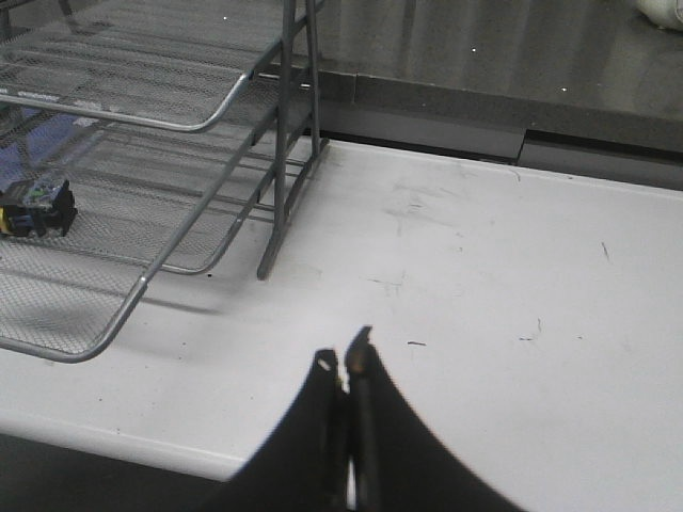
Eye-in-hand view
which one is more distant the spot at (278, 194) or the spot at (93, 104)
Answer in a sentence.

Looking at the spot at (278, 194) and the spot at (93, 104), the one further back is the spot at (278, 194).

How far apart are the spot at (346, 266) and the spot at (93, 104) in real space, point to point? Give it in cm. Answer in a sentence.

A straight line from the spot at (346, 266) to the spot at (93, 104) would be 26.0 centimetres long.

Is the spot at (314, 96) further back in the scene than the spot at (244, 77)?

Yes

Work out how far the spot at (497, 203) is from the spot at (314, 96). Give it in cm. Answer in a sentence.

distance from the spot at (497, 203) to the spot at (314, 96) is roughly 25.1 centimetres

